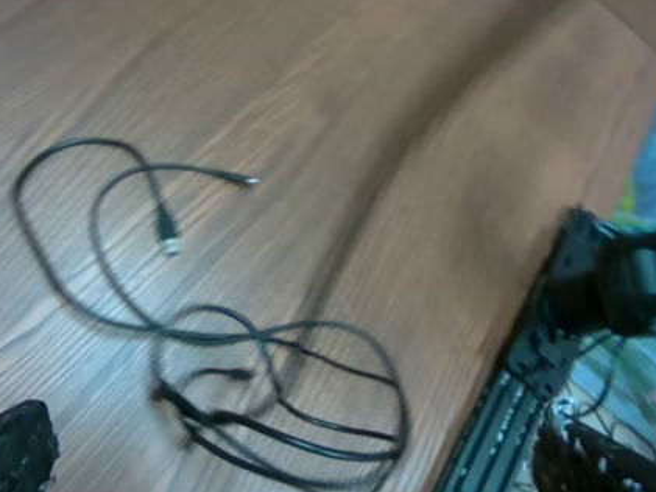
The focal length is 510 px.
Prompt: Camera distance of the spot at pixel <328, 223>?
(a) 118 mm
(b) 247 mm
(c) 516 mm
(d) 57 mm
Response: (c) 516 mm

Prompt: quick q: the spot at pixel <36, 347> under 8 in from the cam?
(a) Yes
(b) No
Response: (b) No

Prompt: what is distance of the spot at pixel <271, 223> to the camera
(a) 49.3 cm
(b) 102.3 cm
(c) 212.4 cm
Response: (a) 49.3 cm

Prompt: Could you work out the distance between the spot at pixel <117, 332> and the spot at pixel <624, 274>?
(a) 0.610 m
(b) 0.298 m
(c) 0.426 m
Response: (c) 0.426 m

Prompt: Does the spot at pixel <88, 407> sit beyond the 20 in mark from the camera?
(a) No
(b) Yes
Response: (a) No

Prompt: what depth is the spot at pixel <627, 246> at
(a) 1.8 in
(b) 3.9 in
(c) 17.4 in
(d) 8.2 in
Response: (c) 17.4 in

